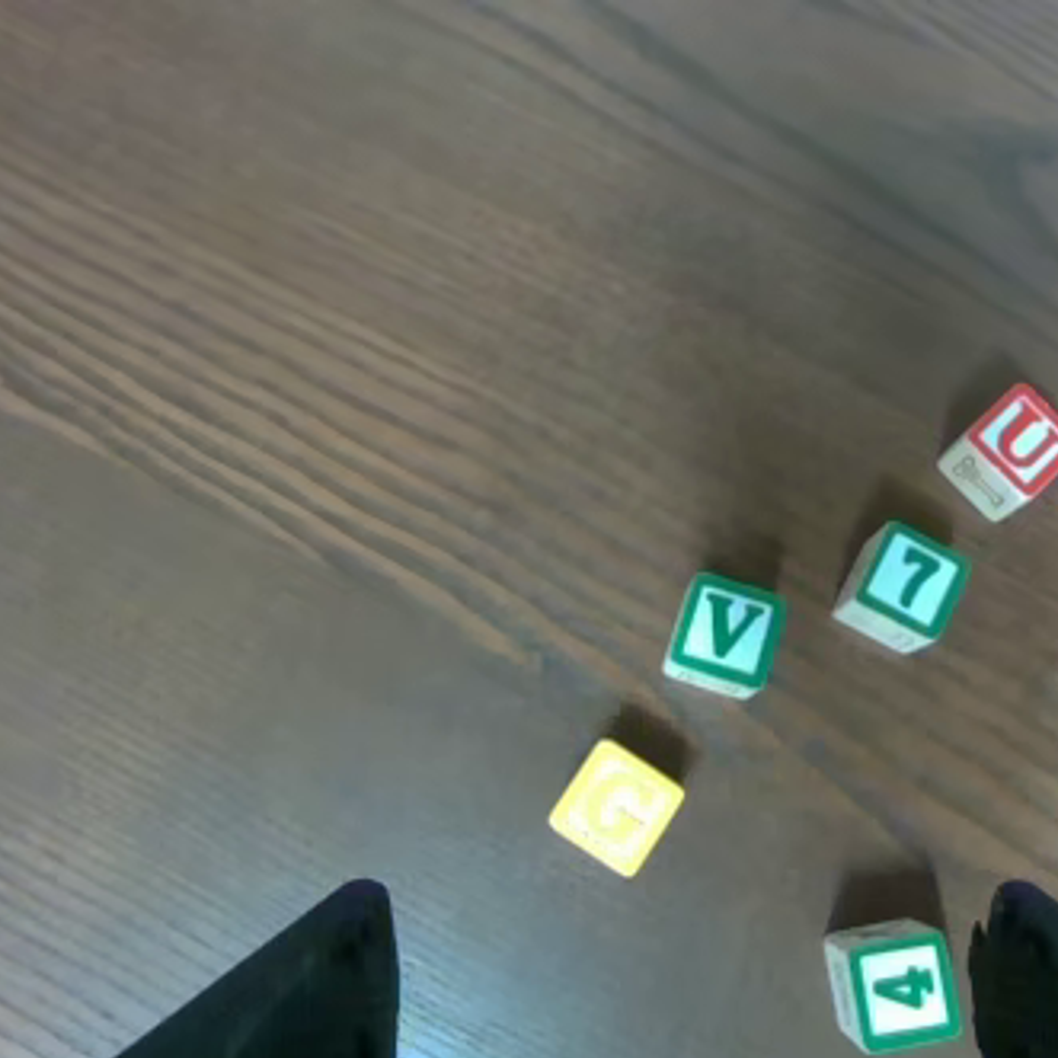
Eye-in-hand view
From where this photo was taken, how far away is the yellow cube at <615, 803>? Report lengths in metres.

0.304

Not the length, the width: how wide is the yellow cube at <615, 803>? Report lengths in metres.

0.032

